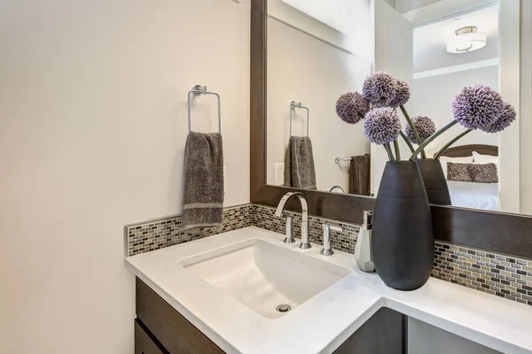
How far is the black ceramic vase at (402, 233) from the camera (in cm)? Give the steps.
Endpoints: (403, 160), (402, 290)
True size ~ 33.6 cm
Size in pixels = sqrt((403 - 402)**2 + (290 - 160)**2) = 130 px
Focal length ~ 280 px
Distance from the camera = focal length * true size / size in pixels = 280 * 33.6 / 130 = 72.4 cm
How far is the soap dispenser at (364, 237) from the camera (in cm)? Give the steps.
Endpoints: (363, 210), (367, 272)
True size ~ 18.6 cm
Size in pixels = sqrt((367 - 363)**2 + (272 - 210)**2) = 62 px
Distance from the camera = focal length * true size / size in pixels = 280 * 18.6 / 62 = 84.0 cm
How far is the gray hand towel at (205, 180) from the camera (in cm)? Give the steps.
Endpoints: (205, 132), (201, 227)
True size ~ 38.1 cm
Size in pixels = sqrt((205 - 201)**2 + (227 - 132)**2) = 95 px
Distance from the camera = focal length * true size / size in pixels = 280 * 38.1 / 95 = 112.3 cm
